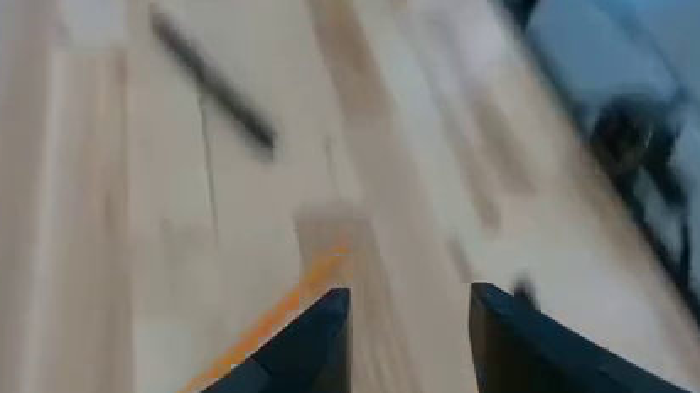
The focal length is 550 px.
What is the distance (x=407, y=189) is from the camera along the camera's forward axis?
1.144 ft

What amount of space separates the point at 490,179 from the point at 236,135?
0.170 metres

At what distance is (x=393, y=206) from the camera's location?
33.8 centimetres

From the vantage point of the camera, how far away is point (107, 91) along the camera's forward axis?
34.7cm

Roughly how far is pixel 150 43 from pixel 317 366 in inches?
14.33

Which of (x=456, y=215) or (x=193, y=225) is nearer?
(x=193, y=225)

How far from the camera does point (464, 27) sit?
0.478 m

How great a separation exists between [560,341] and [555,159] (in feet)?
1.130

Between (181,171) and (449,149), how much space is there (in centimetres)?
17.8

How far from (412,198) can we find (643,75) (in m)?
1.640

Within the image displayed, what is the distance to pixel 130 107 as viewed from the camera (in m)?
0.343

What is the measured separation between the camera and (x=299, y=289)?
29.0 centimetres

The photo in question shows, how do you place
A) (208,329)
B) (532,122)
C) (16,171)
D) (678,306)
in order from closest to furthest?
(208,329)
(16,171)
(678,306)
(532,122)

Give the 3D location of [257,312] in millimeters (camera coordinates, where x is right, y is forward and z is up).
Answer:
(-47, 277, -59)

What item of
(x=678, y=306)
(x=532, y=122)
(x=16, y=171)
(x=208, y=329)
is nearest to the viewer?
(x=208, y=329)

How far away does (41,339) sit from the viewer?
247 mm

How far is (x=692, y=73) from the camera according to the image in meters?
1.744

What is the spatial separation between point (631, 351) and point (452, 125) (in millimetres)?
188

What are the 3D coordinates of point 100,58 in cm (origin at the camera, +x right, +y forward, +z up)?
(-16.4, 36.3, 9.1)

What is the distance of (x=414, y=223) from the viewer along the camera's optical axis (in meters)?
0.333

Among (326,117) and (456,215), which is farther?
(326,117)

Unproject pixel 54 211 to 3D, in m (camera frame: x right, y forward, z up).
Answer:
(-0.155, 0.288, -0.008)

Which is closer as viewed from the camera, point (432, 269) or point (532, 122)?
point (432, 269)
